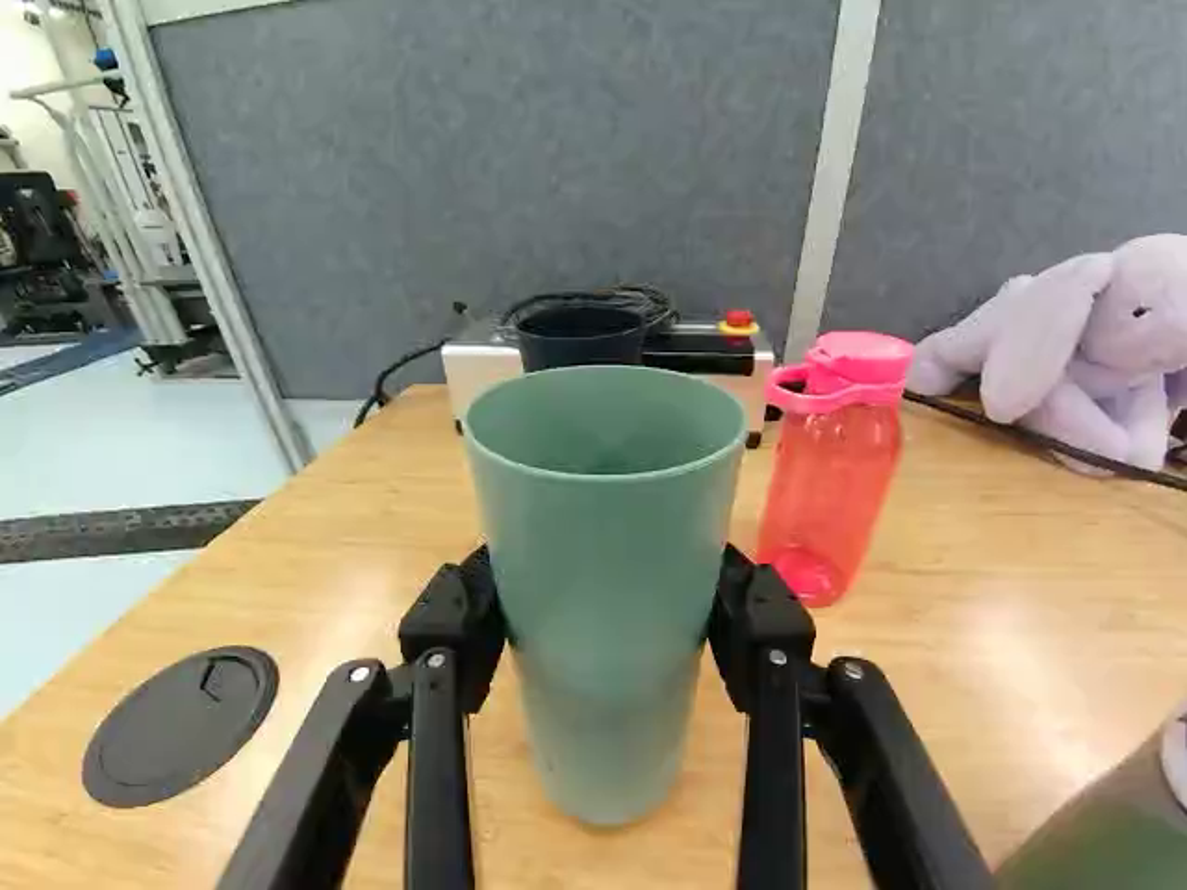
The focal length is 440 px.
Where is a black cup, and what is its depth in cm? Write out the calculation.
Pixel: (553, 347)
Edges: (519, 340), (644, 332)
Apparent span = √((644 − 519)² + (340 − 332)²) = 125 px
Physical span ≈ 8.2 cm
Distance from the camera = focal length × physical span / apparent span = 440 × 8.2 / 125 = 28.9 cm
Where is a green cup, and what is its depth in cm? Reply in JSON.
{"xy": [607, 620], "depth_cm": 11.8}
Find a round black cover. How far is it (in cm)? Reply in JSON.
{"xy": [188, 718], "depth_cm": 23.7}
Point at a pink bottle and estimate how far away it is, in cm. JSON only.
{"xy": [839, 399], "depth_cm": 21.8}
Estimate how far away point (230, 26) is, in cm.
49.8
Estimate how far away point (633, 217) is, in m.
0.568
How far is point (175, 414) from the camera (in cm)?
225.9
